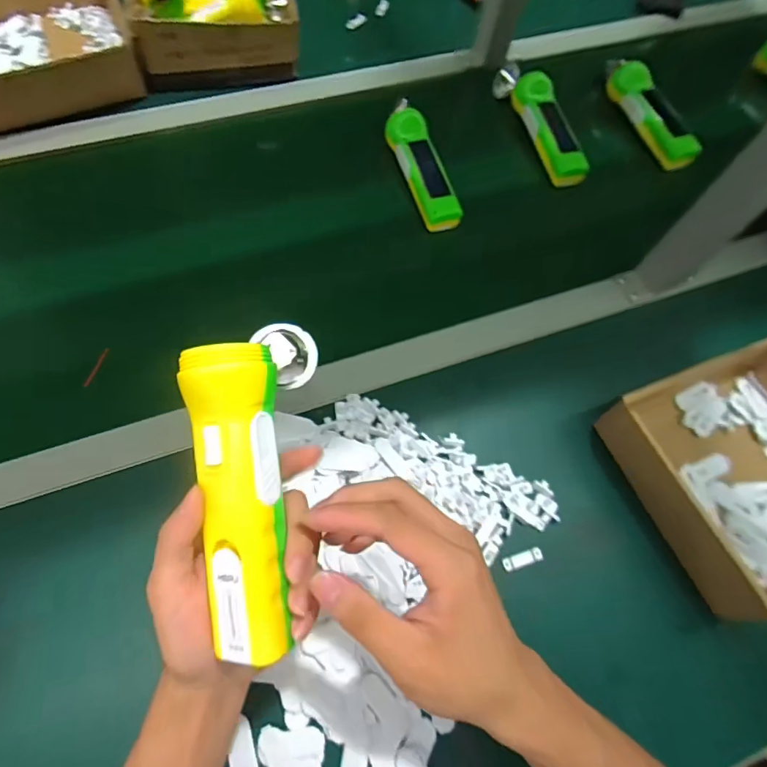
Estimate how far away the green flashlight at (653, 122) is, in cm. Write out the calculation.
Endpoints: (611, 60), (684, 167)
True span ≈ 17.9 cm
Span in pixels = √((684 - 611)² + (167 - 60)²) = 130 px
Focal length ≈ 470 px
Distance = focal length · true span / span in pixels = 470 · 17.9 / 130 = 64.7 cm
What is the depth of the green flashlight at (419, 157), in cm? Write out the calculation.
Endpoints: (400, 100), (453, 229)
True span ≈ 17.7 cm
Span in pixels = √((453 - 400)² + (229 - 100)²) = 139 px
Distance = focal length · true span / span in pixels = 470 · 17.7 / 139 = 59.8 cm
